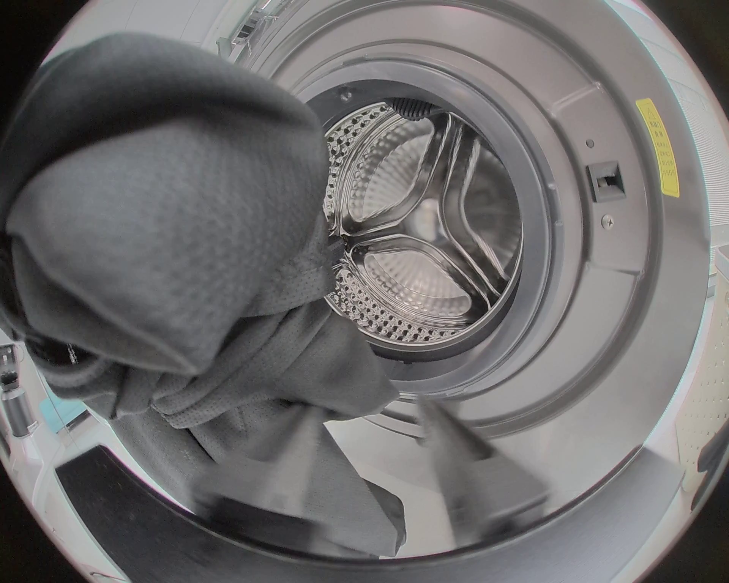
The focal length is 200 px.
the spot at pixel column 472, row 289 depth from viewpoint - 40.4 cm.
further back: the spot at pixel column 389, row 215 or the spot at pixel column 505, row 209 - The spot at pixel column 389, row 215.
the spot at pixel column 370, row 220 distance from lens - 47.6 cm.
